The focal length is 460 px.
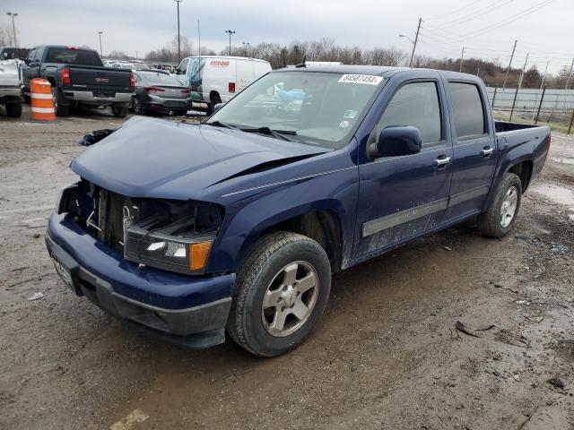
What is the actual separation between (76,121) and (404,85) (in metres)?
12.0

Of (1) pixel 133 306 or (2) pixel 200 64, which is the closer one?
(1) pixel 133 306

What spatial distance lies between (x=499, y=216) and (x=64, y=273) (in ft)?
14.8

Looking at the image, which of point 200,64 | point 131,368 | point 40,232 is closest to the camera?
point 131,368

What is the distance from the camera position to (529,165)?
5812mm

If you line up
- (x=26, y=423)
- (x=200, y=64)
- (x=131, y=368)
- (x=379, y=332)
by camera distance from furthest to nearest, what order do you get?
1. (x=200, y=64)
2. (x=379, y=332)
3. (x=131, y=368)
4. (x=26, y=423)

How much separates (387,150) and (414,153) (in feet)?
0.96

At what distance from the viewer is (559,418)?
262 cm

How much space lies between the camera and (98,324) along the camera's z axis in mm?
3283

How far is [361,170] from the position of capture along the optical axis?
126 inches

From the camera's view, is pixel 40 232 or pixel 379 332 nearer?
pixel 379 332

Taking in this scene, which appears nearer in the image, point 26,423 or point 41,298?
point 26,423

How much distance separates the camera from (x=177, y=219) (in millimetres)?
2596

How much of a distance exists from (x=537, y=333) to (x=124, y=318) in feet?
9.81

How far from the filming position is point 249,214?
101 inches

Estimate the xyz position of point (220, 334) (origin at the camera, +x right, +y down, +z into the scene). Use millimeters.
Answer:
(-372, 667, 2584)

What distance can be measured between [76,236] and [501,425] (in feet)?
8.86

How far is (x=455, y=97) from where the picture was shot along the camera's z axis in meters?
4.34

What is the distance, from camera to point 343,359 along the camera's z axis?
3.04 metres

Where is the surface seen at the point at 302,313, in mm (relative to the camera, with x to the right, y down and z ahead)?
(104, 648, 3062)

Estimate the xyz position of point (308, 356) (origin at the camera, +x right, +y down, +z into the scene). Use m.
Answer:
(0.14, 0.94, 3.06)

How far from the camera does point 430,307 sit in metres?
3.83

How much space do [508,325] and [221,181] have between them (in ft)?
8.44
